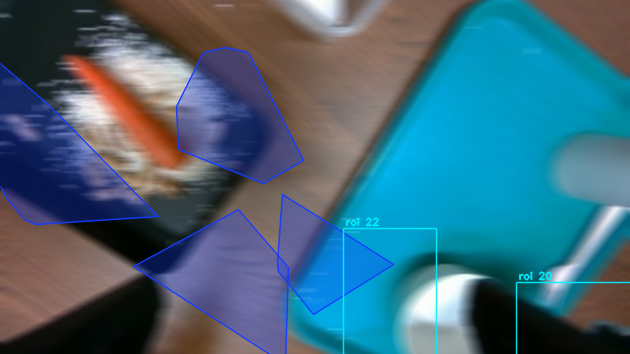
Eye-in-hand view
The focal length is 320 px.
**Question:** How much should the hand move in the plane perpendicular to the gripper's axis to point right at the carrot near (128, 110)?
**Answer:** For the TCP to aim directly at the carrot near (128, 110), the required in-plane correction is 16.4 cm to the left and 0.3 cm up.

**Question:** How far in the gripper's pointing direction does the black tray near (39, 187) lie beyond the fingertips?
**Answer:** The fingertips would come level with the black tray near (39, 187) after a forward move of 19.4 cm.

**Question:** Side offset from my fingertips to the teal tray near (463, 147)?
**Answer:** Measured left/right from the fingertips, the teal tray near (463, 147) sits 15.5 cm to the right.

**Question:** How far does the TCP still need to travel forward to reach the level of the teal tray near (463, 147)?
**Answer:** In the gripper's forward direction, the gap from the tips to the teal tray near (463, 147) measures 24.7 cm.

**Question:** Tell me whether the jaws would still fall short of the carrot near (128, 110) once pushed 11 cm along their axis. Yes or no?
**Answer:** Yes

